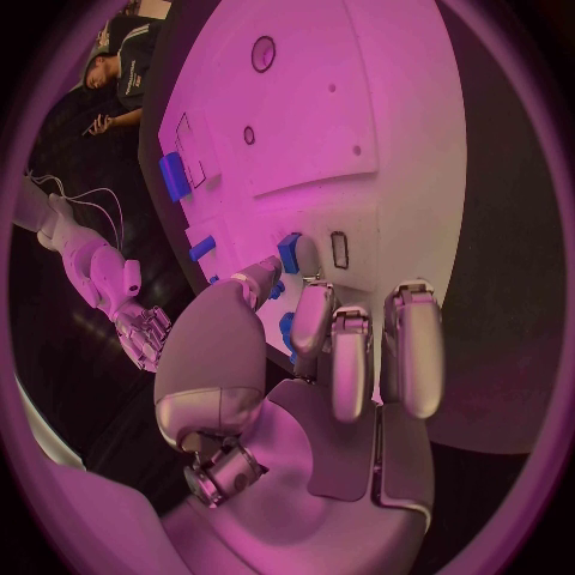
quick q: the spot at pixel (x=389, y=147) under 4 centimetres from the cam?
No
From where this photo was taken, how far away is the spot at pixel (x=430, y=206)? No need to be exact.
The depth of the spot at pixel (x=430, y=206) is 7 centimetres.
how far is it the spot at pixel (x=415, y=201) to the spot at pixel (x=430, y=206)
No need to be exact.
The real-world distance between the spot at pixel (x=415, y=201) and the spot at pixel (x=430, y=206) is approximately 1 centimetre.
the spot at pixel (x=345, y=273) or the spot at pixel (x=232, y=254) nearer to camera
When the spot at pixel (x=345, y=273) and the spot at pixel (x=232, y=254) are compared by distance to the camera, the closer is the spot at pixel (x=345, y=273).
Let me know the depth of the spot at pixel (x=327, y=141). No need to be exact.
The spot at pixel (x=327, y=141) sits 8 centimetres from the camera.
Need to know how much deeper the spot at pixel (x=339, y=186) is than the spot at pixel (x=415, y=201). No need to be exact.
Behind the spot at pixel (x=415, y=201), at a greater camera distance, sits the spot at pixel (x=339, y=186), by 2 centimetres.
